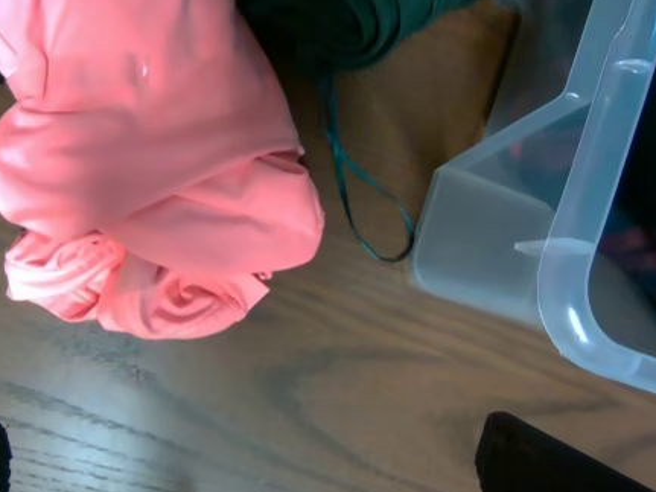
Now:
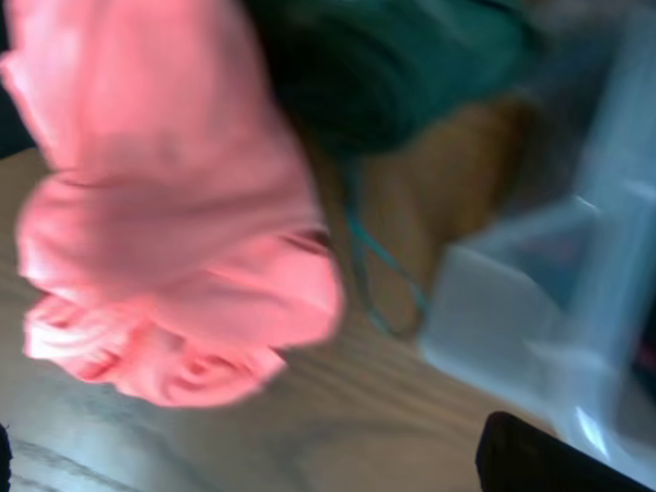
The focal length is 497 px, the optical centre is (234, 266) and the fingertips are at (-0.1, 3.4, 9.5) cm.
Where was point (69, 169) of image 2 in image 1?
[30, 97]
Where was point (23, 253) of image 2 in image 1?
out of view
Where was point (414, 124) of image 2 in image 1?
[397, 33]
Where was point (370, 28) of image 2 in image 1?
out of view
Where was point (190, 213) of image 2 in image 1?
[161, 137]
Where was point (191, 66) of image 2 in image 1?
out of view
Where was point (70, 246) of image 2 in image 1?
[37, 175]
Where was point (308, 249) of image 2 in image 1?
[286, 169]
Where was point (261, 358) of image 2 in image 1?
[245, 287]
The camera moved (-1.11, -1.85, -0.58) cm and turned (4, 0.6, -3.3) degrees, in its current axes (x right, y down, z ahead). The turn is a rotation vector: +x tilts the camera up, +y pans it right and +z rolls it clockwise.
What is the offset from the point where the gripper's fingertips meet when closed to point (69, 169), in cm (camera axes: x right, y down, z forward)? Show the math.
In image 1: (30, 97)
Lens distortion: small
Without the rotation = (30, 97) rotated by (-4, -0.6, 3.3) degrees = (37, 123)
Disparity in y = 123 − 169 = -46 px
Pixels from centre = 123 − 266 = -143 px
Depth = (focal length × move down − pixels from centre × move ahead) ÷ disparity = (497 × (-1.85) − (-143) × (-0.58)) ÷ (-46) = (-919.45 − 82.94) ÷ (-46) = -1002.39 ÷ (-46) = 21.8 cm
Right of the camera = (x − centre x) × depth ÷ focal length = (69 − 234) × 21.8 ÷ 497 = -7.2 cm
Down from the camera = (y − centre y) × depth ÷ focal length = (169 − 266) × 21.8 ÷ 497 = -4.3 cm
From the fingertips = (right, down, depth) − fingertips = (-7.2, -4.3, 21.8) − (-0.1, 3.4, 9.5) = (-7.1, -7.7, 12.3) cm
Between the fingers? no
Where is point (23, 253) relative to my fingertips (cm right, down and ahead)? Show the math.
In image 1: out of view, so can't triangulate
Depth ≈ 19.9 cm
Right of the camera = (x − centre x) × depth ÷ focal length = (23 − 234) × 19.9 ÷ 497 = -8.4 cm
Down from the camera = (y − centre y) × depth ÷ focal length = (253 − 266) × 19.9 ÷ 497 = -0.5 cm
From the fingertips = (right, down, depth) − fingertips = (-8.4, -0.5, 19.9) − (-0.1, 3.4, 9.5) = (-8.3, -3.9, 10.4) cm
Between the fingers? no
